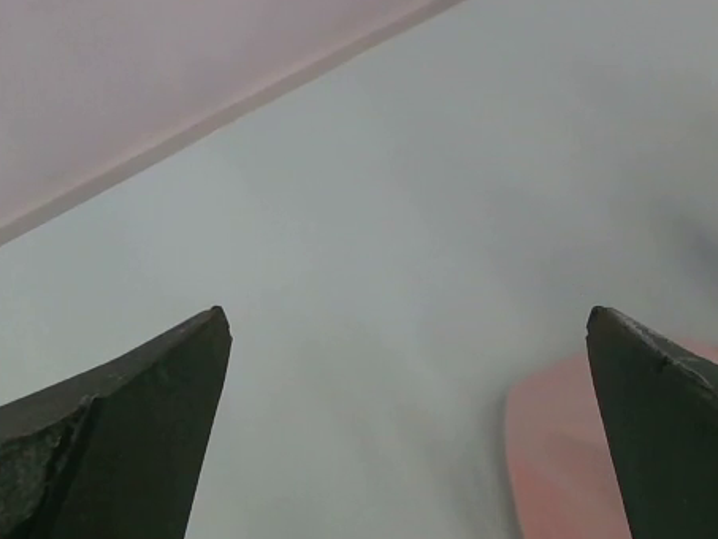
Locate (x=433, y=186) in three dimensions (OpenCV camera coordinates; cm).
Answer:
(6.8, -7.6, 55.3)

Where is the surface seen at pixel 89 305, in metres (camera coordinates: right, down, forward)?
(-0.234, 0.030, 0.561)

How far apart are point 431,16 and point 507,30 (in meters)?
0.09

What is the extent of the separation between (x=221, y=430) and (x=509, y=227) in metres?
0.28

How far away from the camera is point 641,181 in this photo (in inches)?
20.35

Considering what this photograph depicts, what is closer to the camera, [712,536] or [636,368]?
[712,536]

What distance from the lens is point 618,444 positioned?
0.13 meters

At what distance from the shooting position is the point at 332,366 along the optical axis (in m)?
0.49

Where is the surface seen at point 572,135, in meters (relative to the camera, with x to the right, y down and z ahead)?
(0.198, -0.124, 0.553)

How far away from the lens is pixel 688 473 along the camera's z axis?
3.69 inches

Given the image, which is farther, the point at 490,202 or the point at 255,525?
the point at 490,202

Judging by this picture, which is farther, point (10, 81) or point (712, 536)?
point (10, 81)

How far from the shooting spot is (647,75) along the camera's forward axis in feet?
1.88

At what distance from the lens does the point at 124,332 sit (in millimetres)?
540

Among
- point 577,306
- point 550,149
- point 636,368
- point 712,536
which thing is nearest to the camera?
point 712,536

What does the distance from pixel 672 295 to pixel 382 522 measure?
0.28 m

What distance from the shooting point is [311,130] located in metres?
0.61

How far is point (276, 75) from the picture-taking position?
2.092ft

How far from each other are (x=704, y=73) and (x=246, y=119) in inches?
17.87

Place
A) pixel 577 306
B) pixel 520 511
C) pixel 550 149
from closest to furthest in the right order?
pixel 520 511 → pixel 577 306 → pixel 550 149

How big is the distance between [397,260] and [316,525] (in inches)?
8.41

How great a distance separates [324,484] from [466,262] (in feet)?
0.68

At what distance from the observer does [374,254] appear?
0.53 meters
